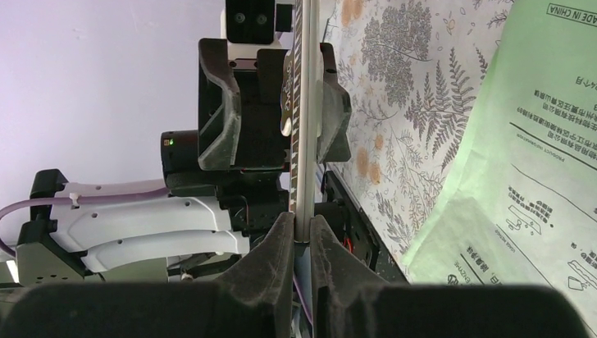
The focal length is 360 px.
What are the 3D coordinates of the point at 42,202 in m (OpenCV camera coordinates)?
(-0.255, 0.033, 0.354)

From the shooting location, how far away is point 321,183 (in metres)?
0.627

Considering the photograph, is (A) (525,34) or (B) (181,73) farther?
(B) (181,73)

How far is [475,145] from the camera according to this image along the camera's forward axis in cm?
23.6

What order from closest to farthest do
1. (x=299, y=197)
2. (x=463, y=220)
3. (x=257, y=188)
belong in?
(x=299, y=197)
(x=463, y=220)
(x=257, y=188)

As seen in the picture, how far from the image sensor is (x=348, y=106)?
0.192m

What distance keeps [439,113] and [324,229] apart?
225 mm

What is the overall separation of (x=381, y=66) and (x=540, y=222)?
0.849 ft

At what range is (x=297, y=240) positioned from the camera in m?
0.108

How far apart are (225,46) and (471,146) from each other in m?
0.191

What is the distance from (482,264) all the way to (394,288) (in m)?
0.238

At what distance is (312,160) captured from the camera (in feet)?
0.473

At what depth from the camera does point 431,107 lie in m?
0.312

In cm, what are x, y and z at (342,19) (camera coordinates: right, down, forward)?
(6.4, -21.8, 51.9)

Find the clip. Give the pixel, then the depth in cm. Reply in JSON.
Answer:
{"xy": [305, 98], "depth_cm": 14.6}

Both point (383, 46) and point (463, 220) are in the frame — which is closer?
point (463, 220)

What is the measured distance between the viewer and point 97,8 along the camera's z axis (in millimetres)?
576

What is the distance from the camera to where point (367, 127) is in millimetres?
445
